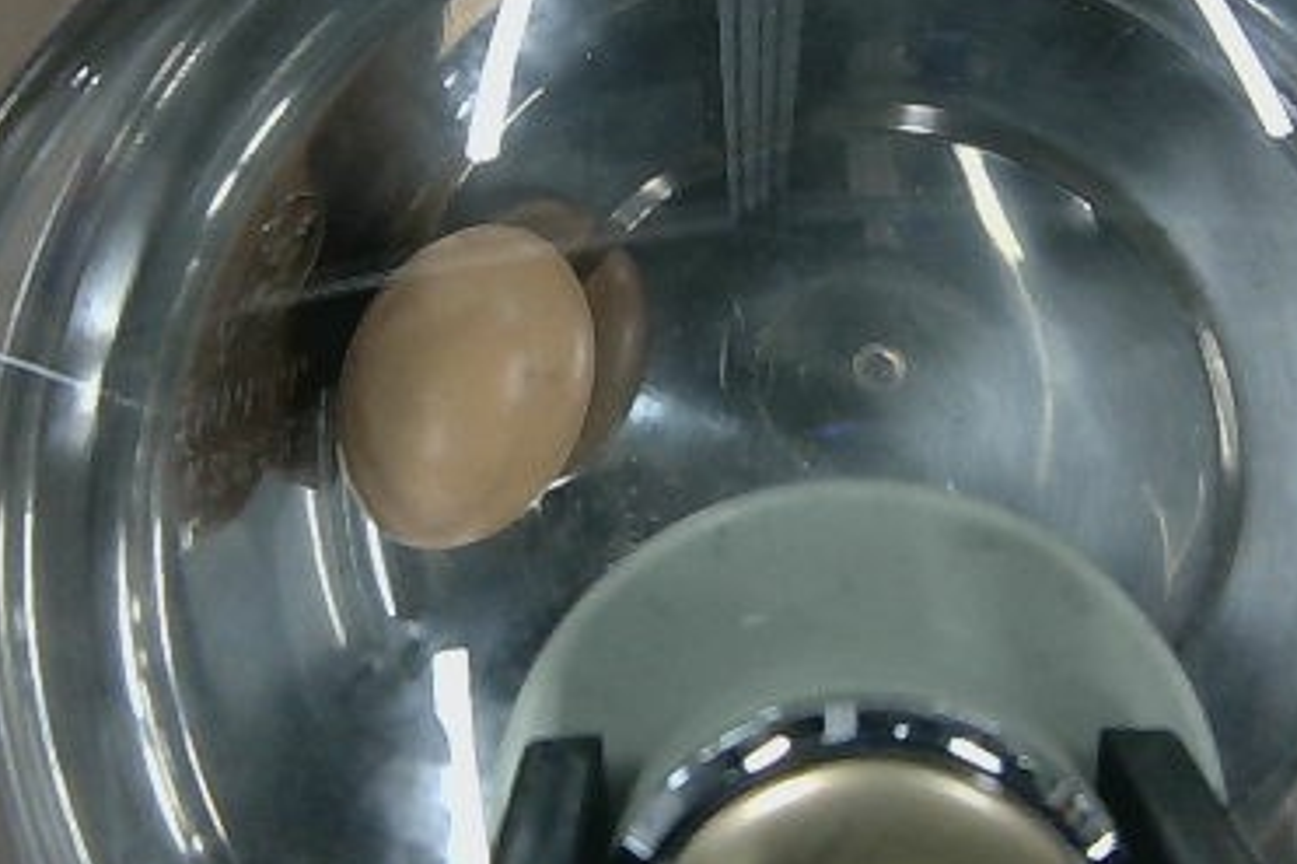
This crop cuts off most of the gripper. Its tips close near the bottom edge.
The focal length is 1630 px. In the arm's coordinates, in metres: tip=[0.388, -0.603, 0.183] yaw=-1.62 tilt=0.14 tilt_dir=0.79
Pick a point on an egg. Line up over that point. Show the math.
Egg: at (466, 379)
Going straight down, the gripper lands at: (847, 823)
Error right in the image ≈ -0.066 m
Error up in the image ≈ 0.034 m
Image right, in the arm's axes = (cos(yaw), sin(yaw)) = (cos(-1.62), sin(-1.62)) = (-0.049, -0.999)
Image up, in the arm's axes = (-sin(yaw), cos(yaw)) = (0.999, -0.049)
Move = error right × image right + error up × image up = -0.066 × (-0.049, -0.999) + 0.034 × (0.999, -0.049) = (0.037, 0.064) m
Target = tip + move = (0.388, -0.603) + (0.037, 0.064) = (0.425, -0.539) m
Distance to move = √(0.037² + 0.064²) = 0.074 m
Lined up before the move (within 0.02 m)? 0.074 ≥ 0.02, so no
